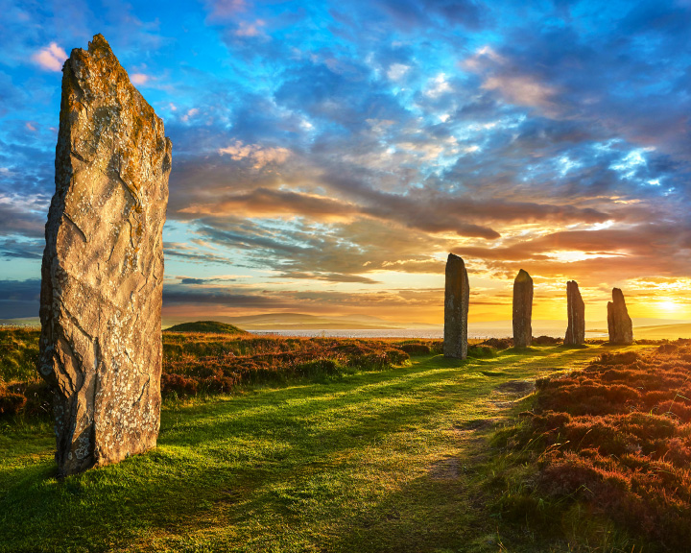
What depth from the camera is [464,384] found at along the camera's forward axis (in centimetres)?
1584

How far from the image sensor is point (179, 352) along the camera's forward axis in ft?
70.5

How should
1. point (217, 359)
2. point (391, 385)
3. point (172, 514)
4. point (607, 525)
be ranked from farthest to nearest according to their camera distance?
point (217, 359) → point (391, 385) → point (172, 514) → point (607, 525)

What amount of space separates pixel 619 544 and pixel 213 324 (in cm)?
4853

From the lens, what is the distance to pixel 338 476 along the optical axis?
23.5 feet

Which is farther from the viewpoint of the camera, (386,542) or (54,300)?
(54,300)

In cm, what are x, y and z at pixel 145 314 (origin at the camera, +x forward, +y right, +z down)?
(775, -374, 71)

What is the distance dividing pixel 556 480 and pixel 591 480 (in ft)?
1.45

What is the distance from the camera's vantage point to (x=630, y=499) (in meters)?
5.18

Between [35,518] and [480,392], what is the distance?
12.6m

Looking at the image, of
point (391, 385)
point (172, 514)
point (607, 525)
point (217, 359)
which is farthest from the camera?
point (217, 359)

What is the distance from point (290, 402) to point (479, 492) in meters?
6.81

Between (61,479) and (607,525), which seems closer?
(607,525)

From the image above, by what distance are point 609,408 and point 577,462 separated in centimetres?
410

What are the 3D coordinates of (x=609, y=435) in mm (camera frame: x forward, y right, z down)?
(7168, 4576, 2749)

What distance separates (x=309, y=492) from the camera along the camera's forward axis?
6.59 meters

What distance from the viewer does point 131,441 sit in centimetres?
746

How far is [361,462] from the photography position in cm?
783

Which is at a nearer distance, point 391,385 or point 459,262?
point 391,385

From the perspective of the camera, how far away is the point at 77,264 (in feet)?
21.5

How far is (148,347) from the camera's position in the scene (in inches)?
307

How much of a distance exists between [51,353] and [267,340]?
23104 mm

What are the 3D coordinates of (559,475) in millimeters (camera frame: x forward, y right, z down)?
(5867, 3038, 2821)
